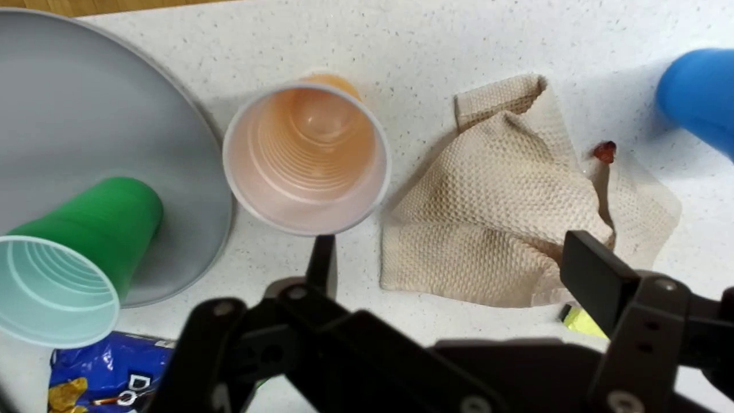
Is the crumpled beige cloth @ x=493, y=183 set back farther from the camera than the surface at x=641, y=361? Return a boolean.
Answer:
true
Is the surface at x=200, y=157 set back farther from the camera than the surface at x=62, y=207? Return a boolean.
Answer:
true
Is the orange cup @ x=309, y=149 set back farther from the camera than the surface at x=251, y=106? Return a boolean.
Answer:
true
